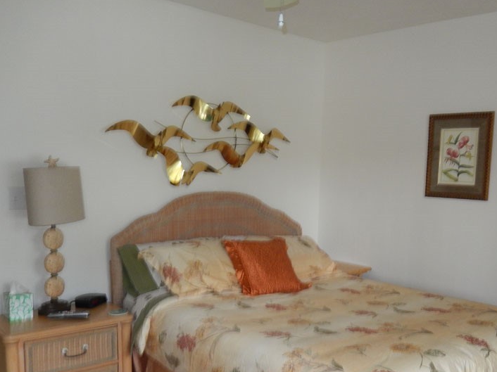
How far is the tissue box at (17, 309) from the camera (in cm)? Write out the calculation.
Edge pixels: (18, 292), (18, 322)
Physical size ≈ 16.0 cm
Size in the image = 322 − 292 = 30 px
Focal length ≈ 520 px
Distance from the camera = focal length × physical size ÷ size in the image = 520 × 16.0 ÷ 30 = 277.3 cm
